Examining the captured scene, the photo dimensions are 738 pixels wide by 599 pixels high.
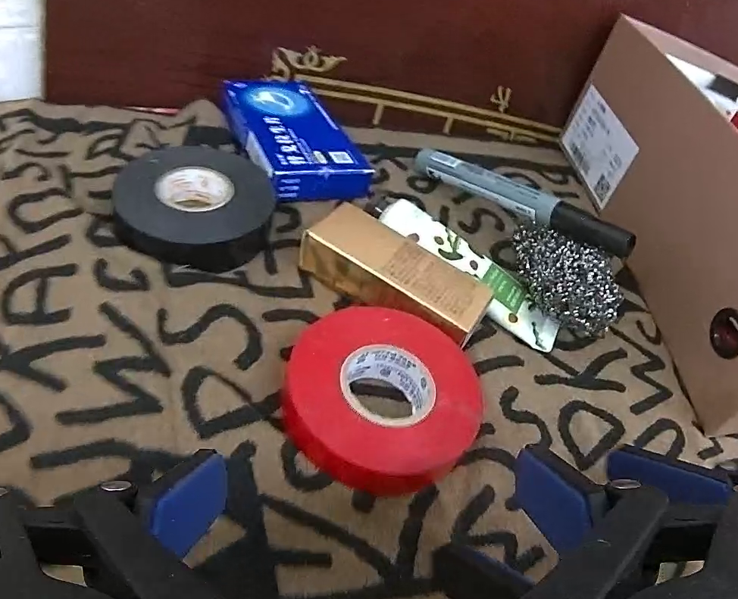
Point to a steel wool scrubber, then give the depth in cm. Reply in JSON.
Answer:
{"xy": [570, 277], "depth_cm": 25.4}

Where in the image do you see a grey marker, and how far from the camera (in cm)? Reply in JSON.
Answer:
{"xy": [519, 198], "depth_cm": 28.5}

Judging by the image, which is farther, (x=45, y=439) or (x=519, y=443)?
(x=519, y=443)

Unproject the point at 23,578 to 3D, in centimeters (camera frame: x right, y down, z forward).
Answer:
(-4.8, 3.8, 6.1)

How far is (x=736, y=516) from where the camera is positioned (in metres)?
0.074

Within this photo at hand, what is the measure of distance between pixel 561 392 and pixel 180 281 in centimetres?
17.6

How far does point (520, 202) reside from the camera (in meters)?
0.285

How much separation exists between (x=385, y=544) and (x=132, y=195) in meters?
0.182

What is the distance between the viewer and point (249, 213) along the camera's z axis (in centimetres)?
25.0

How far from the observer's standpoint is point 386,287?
0.234 meters

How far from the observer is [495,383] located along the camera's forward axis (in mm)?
241

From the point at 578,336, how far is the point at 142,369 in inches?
8.20

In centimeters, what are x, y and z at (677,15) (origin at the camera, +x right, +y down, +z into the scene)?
(23.5, -22.0, 34.8)

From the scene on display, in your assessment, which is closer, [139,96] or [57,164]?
[57,164]

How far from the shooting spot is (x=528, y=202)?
0.921 ft

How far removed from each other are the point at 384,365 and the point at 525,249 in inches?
4.19

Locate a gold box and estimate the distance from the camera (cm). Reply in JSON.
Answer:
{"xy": [398, 269], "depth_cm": 23.9}

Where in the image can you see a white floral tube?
(470, 263)

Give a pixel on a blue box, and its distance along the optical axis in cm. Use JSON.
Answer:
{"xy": [295, 141], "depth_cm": 29.7}

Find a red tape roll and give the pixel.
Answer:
(383, 398)

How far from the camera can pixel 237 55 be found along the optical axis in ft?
1.121

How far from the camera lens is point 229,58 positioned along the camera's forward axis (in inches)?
13.46
